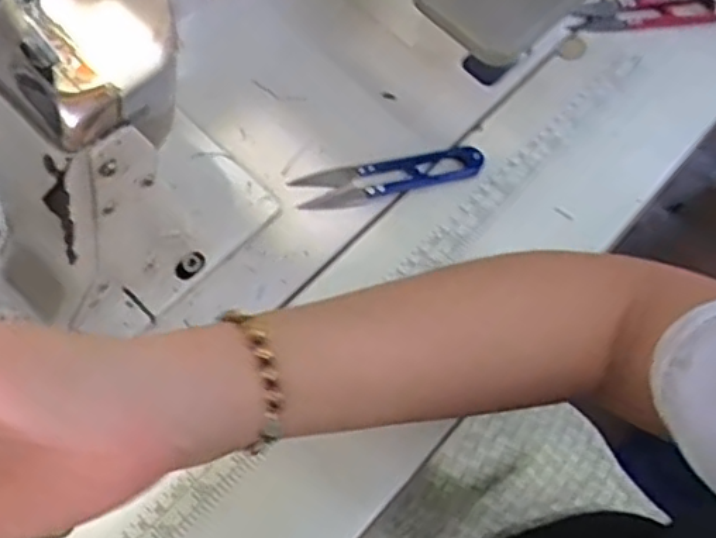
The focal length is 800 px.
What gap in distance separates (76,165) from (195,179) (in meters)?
0.163

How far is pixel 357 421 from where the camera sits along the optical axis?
1.034ft

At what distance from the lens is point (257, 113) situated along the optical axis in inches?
19.16

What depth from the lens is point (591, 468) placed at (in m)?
0.600

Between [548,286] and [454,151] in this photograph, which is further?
[454,151]

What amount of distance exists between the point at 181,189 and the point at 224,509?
0.568ft

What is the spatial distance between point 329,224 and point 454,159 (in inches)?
3.56

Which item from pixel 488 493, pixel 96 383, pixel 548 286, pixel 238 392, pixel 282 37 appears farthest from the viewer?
pixel 488 493

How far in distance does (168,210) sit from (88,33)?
15.7 centimetres

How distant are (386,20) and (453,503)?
34.7 cm

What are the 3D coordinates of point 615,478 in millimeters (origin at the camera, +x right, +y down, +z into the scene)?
(187, 152, 599)

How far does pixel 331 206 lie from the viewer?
0.462 m

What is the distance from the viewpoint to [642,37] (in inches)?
21.80

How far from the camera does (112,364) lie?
251 mm

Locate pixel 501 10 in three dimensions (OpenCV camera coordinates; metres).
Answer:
(0.080, -0.146, 0.450)

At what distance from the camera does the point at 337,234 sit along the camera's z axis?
1.507 ft

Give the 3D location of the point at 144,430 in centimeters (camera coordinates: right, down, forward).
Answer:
(-7.0, 5.3, 26.0)

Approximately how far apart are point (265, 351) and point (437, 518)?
34.8cm

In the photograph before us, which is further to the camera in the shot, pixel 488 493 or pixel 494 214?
pixel 488 493

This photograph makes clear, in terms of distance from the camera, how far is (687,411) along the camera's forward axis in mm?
309

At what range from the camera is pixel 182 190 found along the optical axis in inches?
17.32

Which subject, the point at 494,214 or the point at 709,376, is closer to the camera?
the point at 709,376

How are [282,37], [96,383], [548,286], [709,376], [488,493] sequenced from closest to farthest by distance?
[96,383] < [709,376] < [548,286] < [282,37] < [488,493]
